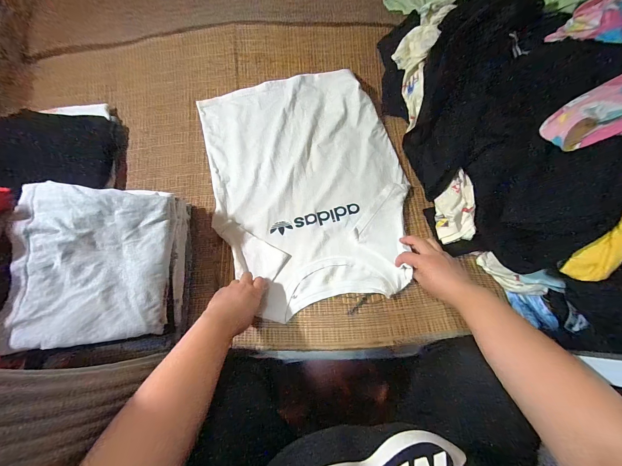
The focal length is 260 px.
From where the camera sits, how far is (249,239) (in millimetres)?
535

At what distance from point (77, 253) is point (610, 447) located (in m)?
0.62

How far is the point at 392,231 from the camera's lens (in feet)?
1.73

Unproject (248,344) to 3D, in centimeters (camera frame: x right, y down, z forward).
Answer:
(-10.8, 19.4, 45.7)

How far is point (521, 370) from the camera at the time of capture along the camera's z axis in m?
0.29

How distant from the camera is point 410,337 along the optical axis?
44.6cm

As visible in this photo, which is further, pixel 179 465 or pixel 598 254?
pixel 598 254

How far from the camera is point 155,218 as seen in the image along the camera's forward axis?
1.374ft

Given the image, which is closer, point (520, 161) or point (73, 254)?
point (73, 254)

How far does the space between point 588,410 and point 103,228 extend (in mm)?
614

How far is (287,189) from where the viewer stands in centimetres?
57.6

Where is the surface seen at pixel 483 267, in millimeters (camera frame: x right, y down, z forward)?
(315, 64, 481)

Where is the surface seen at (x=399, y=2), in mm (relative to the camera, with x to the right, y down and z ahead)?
(243, -633, 726)

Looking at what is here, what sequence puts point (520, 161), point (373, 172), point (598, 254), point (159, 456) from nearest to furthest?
point (159, 456) → point (598, 254) → point (520, 161) → point (373, 172)

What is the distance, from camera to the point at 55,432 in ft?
0.80

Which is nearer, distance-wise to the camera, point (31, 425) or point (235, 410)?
point (31, 425)

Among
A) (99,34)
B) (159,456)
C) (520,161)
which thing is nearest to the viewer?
(159,456)

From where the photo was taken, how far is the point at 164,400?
252 mm

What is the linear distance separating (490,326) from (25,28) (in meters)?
1.23

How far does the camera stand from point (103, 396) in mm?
295

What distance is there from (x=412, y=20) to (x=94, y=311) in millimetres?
825

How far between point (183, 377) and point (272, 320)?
0.21m

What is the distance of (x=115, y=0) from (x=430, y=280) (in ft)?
3.98
